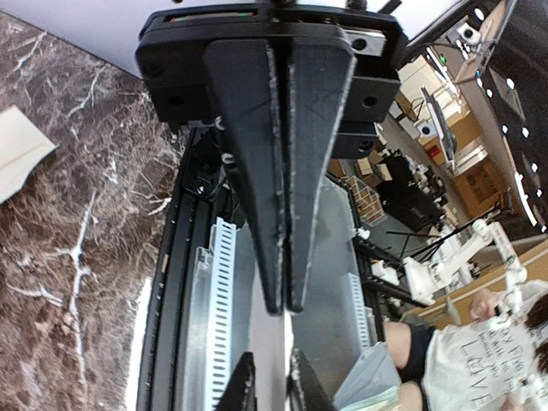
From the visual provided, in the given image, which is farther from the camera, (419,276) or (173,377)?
(419,276)

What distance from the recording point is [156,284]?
0.370 meters

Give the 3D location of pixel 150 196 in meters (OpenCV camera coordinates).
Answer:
(-0.182, -0.016, 0.437)

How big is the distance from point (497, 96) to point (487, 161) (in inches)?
47.34

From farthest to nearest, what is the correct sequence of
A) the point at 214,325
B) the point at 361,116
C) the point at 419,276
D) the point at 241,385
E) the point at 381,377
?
the point at 419,276
the point at 381,377
the point at 214,325
the point at 361,116
the point at 241,385

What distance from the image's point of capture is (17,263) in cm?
25.2

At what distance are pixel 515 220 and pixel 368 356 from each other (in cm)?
261.3

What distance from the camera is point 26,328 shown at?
226 millimetres

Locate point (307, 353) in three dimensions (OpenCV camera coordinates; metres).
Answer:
(0.072, 0.258, 0.472)

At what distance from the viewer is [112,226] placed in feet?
1.208

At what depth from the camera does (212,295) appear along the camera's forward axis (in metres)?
0.416

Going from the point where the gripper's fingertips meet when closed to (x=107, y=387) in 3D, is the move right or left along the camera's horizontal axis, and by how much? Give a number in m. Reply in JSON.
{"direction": "left", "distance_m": 0.182}

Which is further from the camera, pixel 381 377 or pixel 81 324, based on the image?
pixel 381 377

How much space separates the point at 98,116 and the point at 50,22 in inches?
13.06

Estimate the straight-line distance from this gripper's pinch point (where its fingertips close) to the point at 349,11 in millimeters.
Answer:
132

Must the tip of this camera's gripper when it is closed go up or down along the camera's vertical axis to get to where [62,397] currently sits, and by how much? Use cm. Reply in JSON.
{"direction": "down", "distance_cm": 14.9}

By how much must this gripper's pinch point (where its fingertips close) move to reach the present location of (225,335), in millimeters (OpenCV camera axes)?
(-61, 130, 300)

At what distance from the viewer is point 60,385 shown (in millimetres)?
219

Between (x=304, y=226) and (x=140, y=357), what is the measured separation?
1.082 feet

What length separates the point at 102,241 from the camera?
1.139 ft

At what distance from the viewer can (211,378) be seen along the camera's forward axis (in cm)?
34.0

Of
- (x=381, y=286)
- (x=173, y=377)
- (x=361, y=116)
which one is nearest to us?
(x=361, y=116)

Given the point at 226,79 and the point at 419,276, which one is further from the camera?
the point at 419,276

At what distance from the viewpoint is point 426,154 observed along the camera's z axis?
4.795 m

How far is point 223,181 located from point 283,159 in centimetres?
48.1

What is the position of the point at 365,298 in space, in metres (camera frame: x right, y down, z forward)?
(0.244, 0.227, 0.679)

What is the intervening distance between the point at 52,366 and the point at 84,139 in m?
0.333
